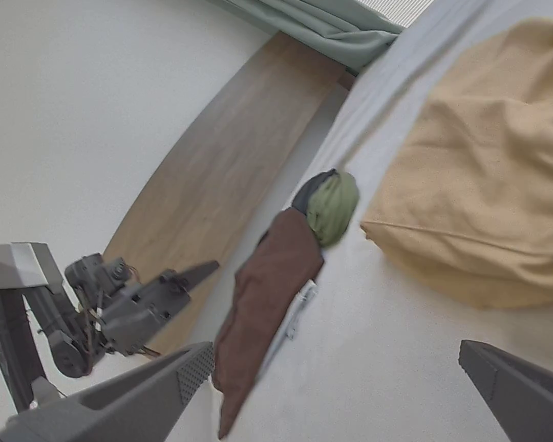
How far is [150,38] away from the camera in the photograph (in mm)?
1058

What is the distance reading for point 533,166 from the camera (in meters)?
0.076

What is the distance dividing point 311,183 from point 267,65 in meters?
0.855

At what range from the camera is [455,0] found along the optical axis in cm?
44.8

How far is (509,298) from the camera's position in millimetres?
92

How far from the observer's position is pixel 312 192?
1.611 ft

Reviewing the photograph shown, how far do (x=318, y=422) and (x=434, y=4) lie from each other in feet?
3.675

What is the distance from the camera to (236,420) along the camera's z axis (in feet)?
1.222

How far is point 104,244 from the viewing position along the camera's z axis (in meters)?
0.882

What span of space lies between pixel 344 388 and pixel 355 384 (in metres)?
0.015

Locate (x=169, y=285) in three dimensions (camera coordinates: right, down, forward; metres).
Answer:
(-0.128, 0.075, 0.309)

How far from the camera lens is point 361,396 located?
17.4 centimetres

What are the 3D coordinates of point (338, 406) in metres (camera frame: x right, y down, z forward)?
(0.045, 0.155, 0.191)

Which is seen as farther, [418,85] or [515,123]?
[418,85]

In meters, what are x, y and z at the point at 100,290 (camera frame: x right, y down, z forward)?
(-0.212, 0.082, 0.292)

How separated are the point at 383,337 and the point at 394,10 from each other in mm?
1232

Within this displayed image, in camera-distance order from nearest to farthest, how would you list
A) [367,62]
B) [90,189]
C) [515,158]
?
[515,158] → [90,189] → [367,62]

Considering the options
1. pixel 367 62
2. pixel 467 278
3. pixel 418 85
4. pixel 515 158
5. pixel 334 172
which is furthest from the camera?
pixel 367 62

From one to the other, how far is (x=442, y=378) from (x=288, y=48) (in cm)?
137.3

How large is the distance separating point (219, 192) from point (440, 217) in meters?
0.899

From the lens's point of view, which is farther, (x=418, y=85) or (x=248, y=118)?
(x=248, y=118)

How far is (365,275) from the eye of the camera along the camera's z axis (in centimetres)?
26.0

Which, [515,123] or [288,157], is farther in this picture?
[288,157]
